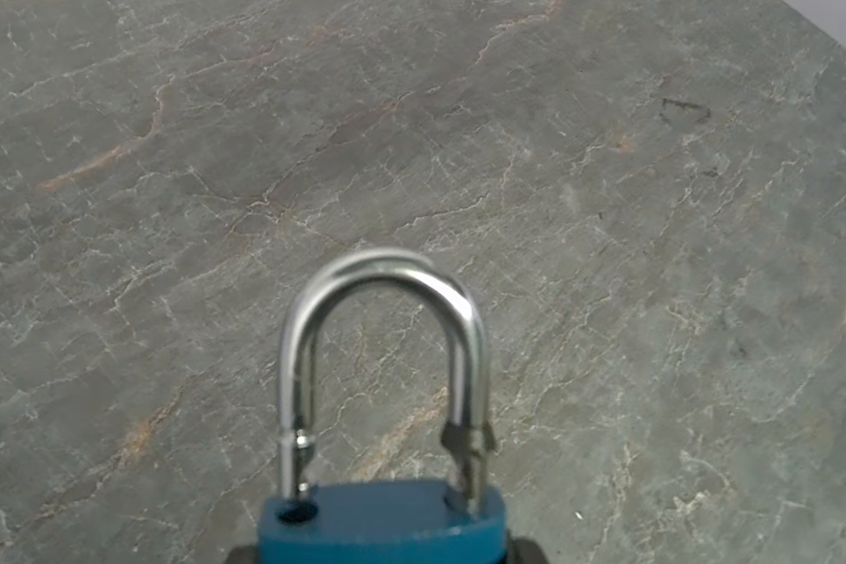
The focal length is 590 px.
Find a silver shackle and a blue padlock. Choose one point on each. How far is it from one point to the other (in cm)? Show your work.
Silver shackle: at (381, 267), depth ~ 8.8 cm
Blue padlock: at (387, 555), depth ~ 8.3 cm
Offset across the image ~ 3.7 cm
Depth offset = 8.8 - 8.3 = 0.5 cm
Total distance = sqrt(offset across the image**2 + depth offset**2) = sqrt(3.7**2 + 0.5**2) = 3.7 cm
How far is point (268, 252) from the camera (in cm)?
35.8
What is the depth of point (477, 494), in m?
0.088
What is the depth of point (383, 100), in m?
0.446
